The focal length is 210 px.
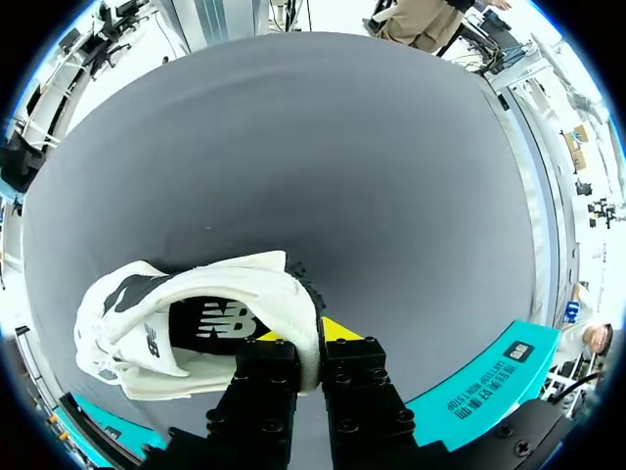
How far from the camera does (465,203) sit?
24.5 cm

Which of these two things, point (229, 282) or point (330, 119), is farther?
point (330, 119)

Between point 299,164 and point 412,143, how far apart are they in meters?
0.16

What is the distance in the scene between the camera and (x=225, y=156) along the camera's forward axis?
8.16 inches

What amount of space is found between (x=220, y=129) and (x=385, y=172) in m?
0.21

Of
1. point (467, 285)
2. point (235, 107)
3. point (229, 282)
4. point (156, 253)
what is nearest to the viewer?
point (229, 282)

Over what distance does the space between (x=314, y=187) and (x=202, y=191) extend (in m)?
0.12

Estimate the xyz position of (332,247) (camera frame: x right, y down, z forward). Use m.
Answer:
(0.021, 0.008, 0.216)

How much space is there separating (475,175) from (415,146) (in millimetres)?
136

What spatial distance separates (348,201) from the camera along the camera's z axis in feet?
0.72

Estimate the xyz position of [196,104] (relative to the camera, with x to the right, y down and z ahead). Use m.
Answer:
(-0.159, -0.186, 0.205)

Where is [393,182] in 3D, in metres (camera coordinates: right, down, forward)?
(0.099, -0.070, 0.230)

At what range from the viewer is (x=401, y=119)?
240mm

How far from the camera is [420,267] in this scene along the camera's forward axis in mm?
228

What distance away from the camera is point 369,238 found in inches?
8.71

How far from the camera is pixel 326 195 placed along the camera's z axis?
0.716 feet

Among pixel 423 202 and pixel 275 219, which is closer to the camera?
pixel 275 219

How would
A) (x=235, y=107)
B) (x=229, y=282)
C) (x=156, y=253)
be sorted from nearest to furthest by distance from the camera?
(x=229, y=282) → (x=156, y=253) → (x=235, y=107)

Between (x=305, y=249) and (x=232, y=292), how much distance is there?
0.391 ft

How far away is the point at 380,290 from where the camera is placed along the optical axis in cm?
21.9

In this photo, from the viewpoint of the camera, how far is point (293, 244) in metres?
0.21

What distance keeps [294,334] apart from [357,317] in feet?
0.48
